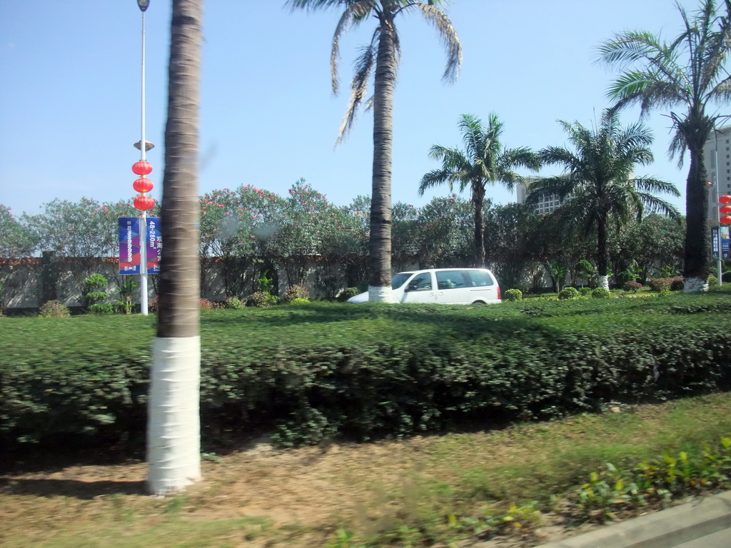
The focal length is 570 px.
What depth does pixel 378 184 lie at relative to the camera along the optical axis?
11648 millimetres

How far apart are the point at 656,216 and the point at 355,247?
19199mm

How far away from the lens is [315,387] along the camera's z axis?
5.20 m

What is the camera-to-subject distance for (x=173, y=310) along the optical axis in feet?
13.9

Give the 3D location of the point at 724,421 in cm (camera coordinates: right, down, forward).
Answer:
(364, 149, 578)

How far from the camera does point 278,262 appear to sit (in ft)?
89.7

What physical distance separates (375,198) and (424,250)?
1841cm

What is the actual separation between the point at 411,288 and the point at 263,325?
8.77 m

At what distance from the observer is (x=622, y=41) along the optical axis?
14531 mm

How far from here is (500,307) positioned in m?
10.8

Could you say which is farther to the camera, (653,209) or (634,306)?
(653,209)

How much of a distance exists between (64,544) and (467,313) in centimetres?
672

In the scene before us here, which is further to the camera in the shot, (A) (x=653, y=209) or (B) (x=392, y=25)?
(A) (x=653, y=209)

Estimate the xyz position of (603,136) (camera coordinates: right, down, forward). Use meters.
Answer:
(10.45, -6.03, 25.03)

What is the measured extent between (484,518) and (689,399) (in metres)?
4.41

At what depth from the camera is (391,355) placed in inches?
211

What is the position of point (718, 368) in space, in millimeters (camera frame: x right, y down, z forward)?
(4386, 1175, 7082)

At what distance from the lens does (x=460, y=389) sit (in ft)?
18.2

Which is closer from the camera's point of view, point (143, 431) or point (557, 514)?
point (557, 514)

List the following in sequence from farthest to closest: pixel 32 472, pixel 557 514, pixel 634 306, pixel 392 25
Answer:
pixel 392 25
pixel 634 306
pixel 32 472
pixel 557 514

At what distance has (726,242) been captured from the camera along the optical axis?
17.6 meters

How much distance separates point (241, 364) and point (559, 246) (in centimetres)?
2883

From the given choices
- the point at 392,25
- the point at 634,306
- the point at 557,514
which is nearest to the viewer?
the point at 557,514
